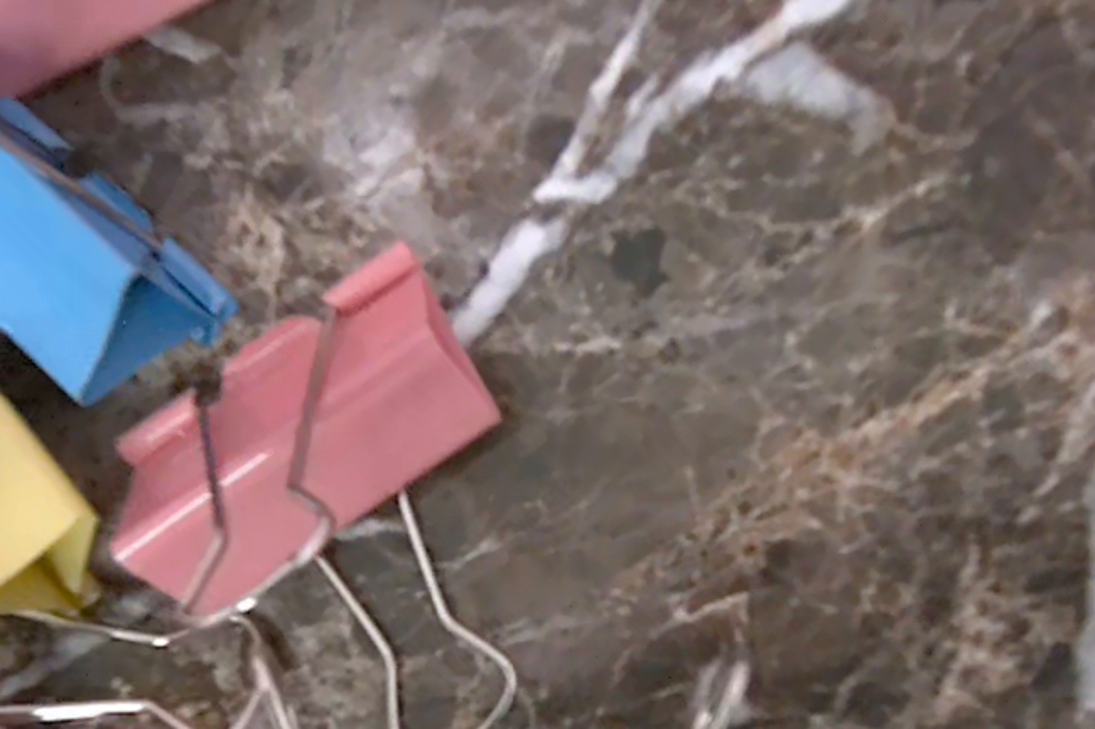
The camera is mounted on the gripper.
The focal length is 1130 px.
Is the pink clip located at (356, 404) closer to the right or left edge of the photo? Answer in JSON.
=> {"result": "left"}
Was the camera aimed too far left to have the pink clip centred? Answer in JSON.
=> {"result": "no"}
